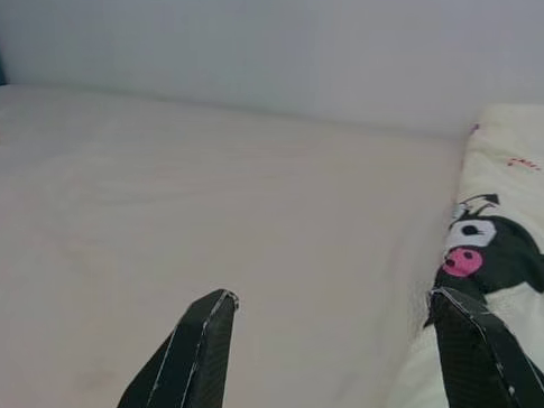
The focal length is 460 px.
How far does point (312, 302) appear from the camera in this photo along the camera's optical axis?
19.64 inches

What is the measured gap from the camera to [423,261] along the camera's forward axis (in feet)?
1.83

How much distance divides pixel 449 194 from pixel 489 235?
0.24 meters

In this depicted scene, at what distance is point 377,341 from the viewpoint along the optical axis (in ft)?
1.45

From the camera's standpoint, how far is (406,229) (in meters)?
0.63

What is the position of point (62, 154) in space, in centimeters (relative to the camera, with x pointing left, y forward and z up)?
(40.6, 92.5, 9.6)

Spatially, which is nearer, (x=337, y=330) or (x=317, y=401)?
(x=317, y=401)

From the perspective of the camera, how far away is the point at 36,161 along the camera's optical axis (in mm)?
900

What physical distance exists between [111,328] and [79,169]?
0.47 m

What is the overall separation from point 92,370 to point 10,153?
0.66 m

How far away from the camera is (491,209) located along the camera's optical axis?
0.55 metres

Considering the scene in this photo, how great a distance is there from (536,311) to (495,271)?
56 mm

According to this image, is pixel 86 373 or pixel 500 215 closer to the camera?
pixel 86 373

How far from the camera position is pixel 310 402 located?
0.38 metres

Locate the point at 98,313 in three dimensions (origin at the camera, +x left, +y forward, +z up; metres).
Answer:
(0.184, 0.495, -0.117)

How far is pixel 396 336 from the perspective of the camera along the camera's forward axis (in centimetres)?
44.5
